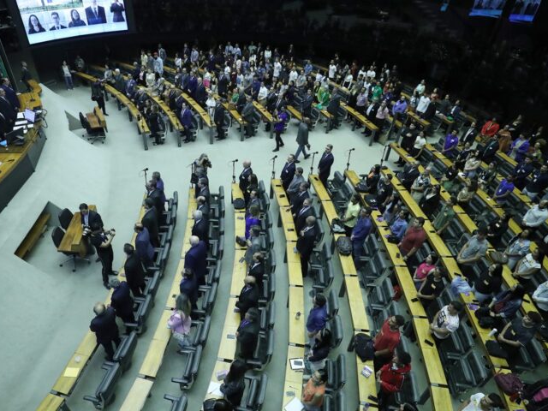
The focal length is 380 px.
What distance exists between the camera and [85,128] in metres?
13.6

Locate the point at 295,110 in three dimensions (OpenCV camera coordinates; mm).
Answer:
(851, -3801, 15481)

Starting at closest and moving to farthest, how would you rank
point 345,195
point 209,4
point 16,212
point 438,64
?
point 16,212 → point 345,195 → point 438,64 → point 209,4

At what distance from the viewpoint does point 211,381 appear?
5750 millimetres

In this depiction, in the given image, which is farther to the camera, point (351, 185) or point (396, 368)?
point (351, 185)

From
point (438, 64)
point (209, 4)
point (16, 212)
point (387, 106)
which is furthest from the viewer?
point (209, 4)

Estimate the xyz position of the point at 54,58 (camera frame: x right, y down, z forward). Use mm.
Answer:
(-11337, -7570, 19208)

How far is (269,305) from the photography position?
6895 millimetres

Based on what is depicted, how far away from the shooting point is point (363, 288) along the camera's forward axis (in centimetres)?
813

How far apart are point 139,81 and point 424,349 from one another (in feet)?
55.3

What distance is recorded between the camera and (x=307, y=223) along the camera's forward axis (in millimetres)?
7533

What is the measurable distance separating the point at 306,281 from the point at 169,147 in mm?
7778

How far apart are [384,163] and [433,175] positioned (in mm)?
1995

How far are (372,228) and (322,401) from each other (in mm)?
4637

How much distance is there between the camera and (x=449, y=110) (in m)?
14.5

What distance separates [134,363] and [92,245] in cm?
324

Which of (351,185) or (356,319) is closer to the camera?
(356,319)

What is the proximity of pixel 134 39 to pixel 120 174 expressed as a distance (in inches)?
519

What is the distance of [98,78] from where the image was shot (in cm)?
1811

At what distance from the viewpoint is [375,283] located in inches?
315

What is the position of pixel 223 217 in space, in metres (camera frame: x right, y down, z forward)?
(-1.25, 0.28, 9.23)

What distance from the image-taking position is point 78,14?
1710 cm

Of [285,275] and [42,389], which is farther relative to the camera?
[285,275]
